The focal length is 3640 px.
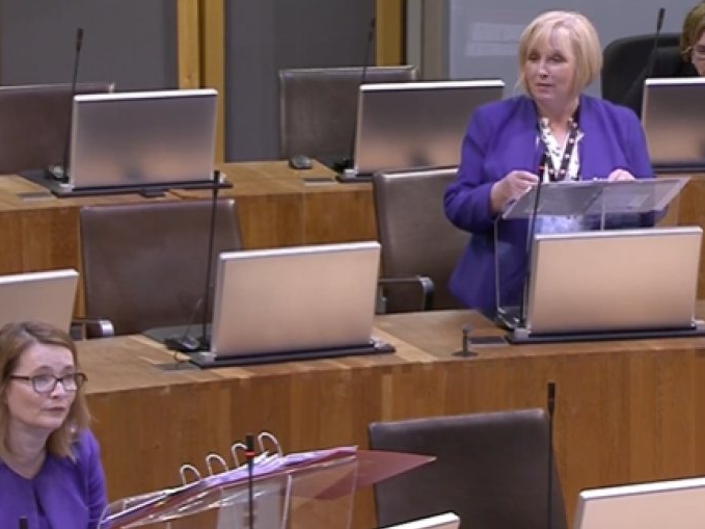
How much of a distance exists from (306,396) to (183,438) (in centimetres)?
30

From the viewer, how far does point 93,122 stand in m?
10.1

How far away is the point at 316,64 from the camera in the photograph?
15.9 meters

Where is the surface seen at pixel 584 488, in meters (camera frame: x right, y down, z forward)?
(0.48, 0.47, 7.63)

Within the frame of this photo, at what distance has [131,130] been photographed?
10.3m

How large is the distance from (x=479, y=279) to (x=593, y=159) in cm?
40

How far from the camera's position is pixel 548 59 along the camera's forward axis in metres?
8.24

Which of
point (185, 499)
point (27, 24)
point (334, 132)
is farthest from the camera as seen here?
point (27, 24)

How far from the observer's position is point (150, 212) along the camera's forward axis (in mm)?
9169

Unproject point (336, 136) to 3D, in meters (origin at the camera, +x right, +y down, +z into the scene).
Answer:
(-0.05, -0.44, 12.59)

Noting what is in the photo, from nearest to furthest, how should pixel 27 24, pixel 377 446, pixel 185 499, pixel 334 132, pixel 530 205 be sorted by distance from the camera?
pixel 185 499
pixel 377 446
pixel 530 205
pixel 334 132
pixel 27 24

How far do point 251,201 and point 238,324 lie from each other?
3155 millimetres

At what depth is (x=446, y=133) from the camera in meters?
11.0

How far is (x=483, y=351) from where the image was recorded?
767cm

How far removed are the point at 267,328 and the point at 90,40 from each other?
25.8 feet

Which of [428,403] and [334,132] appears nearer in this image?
[428,403]

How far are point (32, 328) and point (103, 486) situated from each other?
348 mm

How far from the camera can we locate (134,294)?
30.1ft

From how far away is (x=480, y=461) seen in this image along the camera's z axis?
6.70 meters

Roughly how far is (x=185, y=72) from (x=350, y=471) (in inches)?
398

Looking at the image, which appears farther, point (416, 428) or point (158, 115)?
point (158, 115)

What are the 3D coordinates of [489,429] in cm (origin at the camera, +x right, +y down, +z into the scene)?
(25, 30, 671)

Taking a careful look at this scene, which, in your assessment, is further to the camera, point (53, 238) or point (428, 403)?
point (53, 238)
